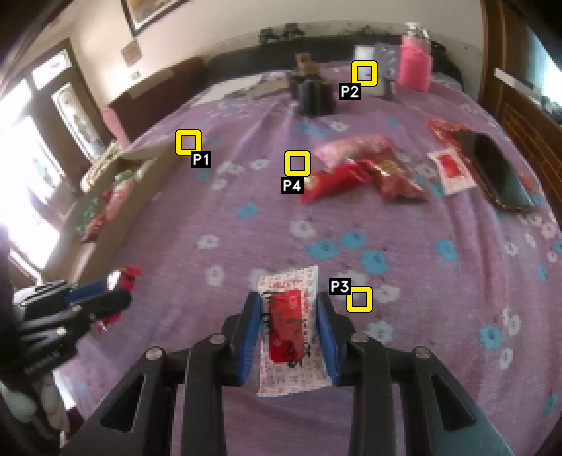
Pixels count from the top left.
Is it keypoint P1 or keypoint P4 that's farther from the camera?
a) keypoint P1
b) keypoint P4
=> a) keypoint P1
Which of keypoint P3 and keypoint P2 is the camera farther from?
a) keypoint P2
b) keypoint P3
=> a) keypoint P2
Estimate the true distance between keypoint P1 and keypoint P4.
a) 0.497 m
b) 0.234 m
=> b) 0.234 m
